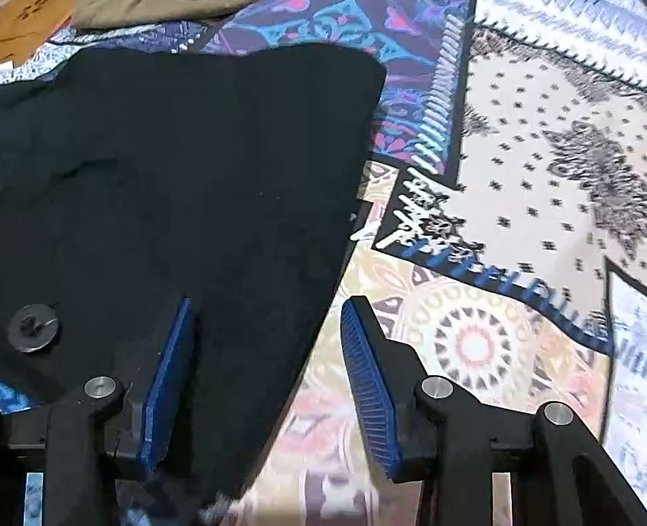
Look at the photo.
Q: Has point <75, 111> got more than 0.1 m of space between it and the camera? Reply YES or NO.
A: YES.
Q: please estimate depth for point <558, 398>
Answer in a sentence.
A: Judging by eye, point <558, 398> is 0.140 m from the camera.
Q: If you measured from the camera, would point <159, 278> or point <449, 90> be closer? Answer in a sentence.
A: Of point <449, 90> and point <159, 278>, the one nearer the lens is point <159, 278>.
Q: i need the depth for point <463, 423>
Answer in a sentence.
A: Point <463, 423> is at a depth of 0.072 m.
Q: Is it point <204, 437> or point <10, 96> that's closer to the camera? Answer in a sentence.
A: Of point <204, 437> and point <10, 96>, the camera is closer to point <204, 437>.
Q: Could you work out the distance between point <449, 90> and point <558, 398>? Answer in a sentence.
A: Measured in 3D, the distance from point <449, 90> to point <558, 398> is 0.197 m.
